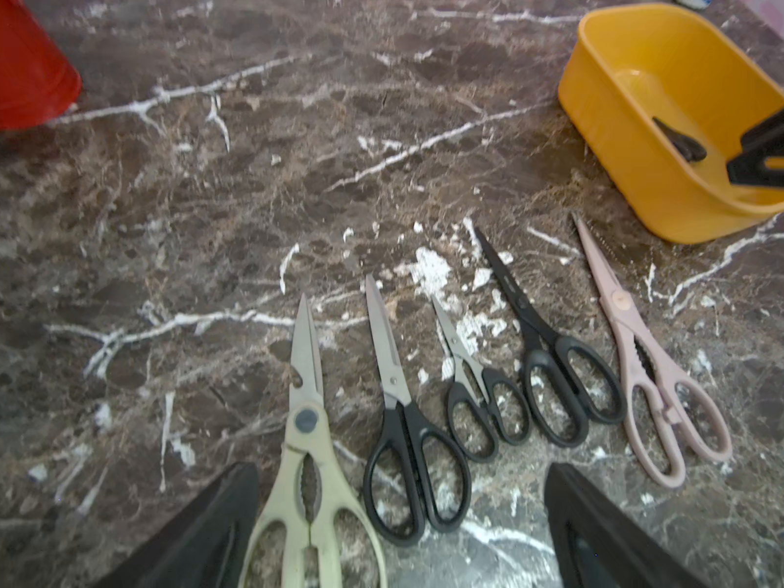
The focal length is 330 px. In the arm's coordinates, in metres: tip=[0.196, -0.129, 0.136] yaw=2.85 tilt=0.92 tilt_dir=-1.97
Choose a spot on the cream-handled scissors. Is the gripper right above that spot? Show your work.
Cream-handled scissors: at (628, 325)
Going straight down, the gripper lands at: (373, 469)
Gap right in the picture ≈ 0.198 m
Gap up in the picture ≈ 0.094 m
Picture right, in the arm's axes = (cos(yaw), sin(yaw)) = (cos(2.85), sin(2.85)) = (-0.958, 0.287)
Picture up, in the arm's axes = (-sin(yaw), cos(yaw)) = (-0.287, -0.958)
Move = gap right * picture right + gap up * picture up = 0.198 * (-0.958, 0.287) + 0.094 * (-0.287, -0.958) = (-0.217, -0.033) m
Goal = tip + move = (0.196, -0.129) + (-0.217, -0.033) = (-0.021, -0.162) m
Length of the move = sqrt((-0.217)^2 + (-0.033)^2) = 0.219 m
Lined up (within 0.02 m)? 0.219 >= 0.02, so no
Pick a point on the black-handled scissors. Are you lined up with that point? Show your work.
Black-handled scissors: at (553, 362)
Going straight down, the gripper lands at: (373, 469)
Gap right in the picture ≈ 0.130 m
Gap up in the picture ≈ 0.065 m
Picture right, in the arm's axes = (cos(yaw), sin(yaw)) = (cos(2.85), sin(2.85)) = (-0.958, 0.287)
Picture up, in the arm's axes = (-sin(yaw), cos(yaw)) = (-0.287, -0.958)
Move = gap right * picture right + gap up * picture up = 0.130 * (-0.958, 0.287) + 0.065 * (-0.287, -0.958) = (-0.143, -0.025) m
Goal = tip + move = (0.196, -0.129) + (-0.143, -0.025) = (0.053, -0.154) m
Length of the move = sqrt((-0.143)^2 + (-0.025)^2) = 0.145 m
Lined up (within 0.02 m)? 0.145 >= 0.02, so no
